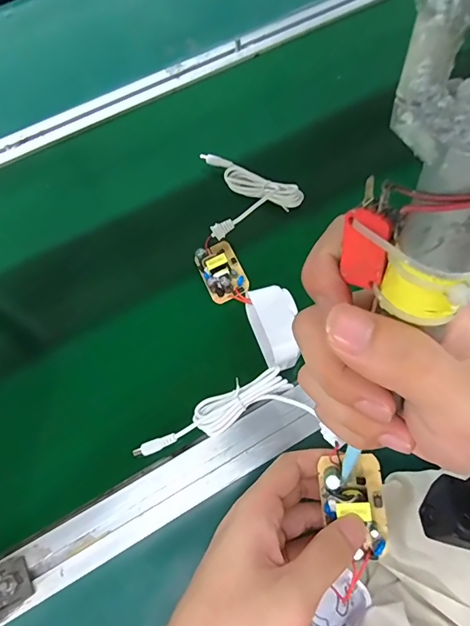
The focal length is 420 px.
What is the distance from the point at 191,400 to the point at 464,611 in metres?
0.338

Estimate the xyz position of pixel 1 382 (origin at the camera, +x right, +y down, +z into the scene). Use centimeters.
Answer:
(-23.5, 7.0, 42.5)

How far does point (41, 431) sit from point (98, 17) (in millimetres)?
629

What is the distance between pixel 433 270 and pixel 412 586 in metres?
0.240

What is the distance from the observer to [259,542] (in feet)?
0.715

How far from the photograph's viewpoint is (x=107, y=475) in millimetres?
434

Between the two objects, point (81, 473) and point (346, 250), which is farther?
point (81, 473)

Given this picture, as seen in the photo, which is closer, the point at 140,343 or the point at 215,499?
the point at 215,499

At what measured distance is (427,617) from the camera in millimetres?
251

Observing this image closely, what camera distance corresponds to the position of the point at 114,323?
512mm

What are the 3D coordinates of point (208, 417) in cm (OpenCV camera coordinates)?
(-2.1, 8.4, 33.5)

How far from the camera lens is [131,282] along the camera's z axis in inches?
20.69

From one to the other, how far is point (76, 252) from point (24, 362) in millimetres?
140

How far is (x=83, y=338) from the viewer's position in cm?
49.2

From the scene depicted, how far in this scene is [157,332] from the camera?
0.528m

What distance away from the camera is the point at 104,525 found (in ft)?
1.065

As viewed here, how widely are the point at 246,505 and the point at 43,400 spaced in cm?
29.5

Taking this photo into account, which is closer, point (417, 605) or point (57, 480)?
point (417, 605)

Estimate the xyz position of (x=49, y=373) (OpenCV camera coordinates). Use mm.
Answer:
(-200, 65, 457)

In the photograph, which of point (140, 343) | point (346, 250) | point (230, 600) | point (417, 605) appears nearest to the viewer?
point (346, 250)

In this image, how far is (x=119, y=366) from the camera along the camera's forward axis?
1.639ft

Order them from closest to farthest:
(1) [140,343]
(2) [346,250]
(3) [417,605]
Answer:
(2) [346,250] < (3) [417,605] < (1) [140,343]

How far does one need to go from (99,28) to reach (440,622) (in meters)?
0.834
